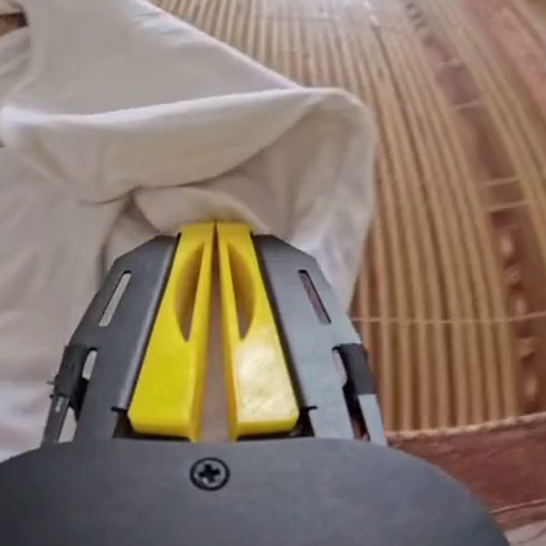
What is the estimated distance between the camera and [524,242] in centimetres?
23.0

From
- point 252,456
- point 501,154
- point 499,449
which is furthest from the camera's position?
point 501,154

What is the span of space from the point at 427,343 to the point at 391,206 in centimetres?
9.4

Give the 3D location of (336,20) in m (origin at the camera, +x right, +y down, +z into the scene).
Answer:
(0.076, -0.261, 0.324)

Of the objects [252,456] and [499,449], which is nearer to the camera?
[252,456]

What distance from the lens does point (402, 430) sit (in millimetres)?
192

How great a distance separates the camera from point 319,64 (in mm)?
294

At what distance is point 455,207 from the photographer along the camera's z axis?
0.811ft

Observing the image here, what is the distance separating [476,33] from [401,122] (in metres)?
0.187

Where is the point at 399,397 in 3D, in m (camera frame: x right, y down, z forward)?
(0.071, 0.071, 0.199)

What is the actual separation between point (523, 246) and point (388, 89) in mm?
172

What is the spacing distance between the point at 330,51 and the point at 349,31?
0.046 meters

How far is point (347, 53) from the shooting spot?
304 millimetres

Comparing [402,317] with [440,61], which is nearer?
[402,317]

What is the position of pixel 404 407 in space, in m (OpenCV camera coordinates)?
(0.074, 0.077, 0.197)

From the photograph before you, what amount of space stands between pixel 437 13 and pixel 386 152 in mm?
239

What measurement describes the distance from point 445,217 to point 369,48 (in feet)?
0.630

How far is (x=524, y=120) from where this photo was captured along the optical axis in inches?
10.48

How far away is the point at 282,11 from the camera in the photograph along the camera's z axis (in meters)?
0.322

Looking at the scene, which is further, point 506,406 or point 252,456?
point 506,406

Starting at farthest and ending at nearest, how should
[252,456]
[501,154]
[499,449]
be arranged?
1. [501,154]
2. [499,449]
3. [252,456]

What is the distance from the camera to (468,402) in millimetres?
199

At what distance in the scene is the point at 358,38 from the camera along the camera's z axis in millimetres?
314
